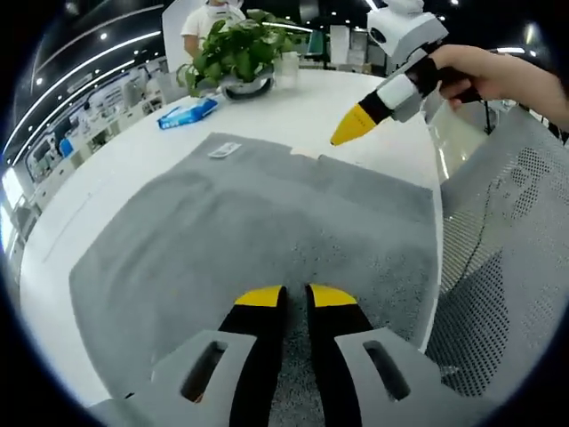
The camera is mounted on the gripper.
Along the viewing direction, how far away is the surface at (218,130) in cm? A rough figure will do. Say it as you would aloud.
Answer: Thirty-four centimetres.
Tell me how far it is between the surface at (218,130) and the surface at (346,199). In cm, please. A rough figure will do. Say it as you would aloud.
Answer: Thirty centimetres.
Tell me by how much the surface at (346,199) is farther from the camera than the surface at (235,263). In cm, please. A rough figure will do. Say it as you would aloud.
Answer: Four centimetres.
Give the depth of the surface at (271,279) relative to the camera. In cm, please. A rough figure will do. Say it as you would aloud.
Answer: Thirteen centimetres.
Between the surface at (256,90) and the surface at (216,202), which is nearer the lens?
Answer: The surface at (216,202).
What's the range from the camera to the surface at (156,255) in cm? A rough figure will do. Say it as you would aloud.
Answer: Fourteen centimetres.
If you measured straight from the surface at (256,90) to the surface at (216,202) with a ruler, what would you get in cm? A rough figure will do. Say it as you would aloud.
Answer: Forty-eight centimetres.
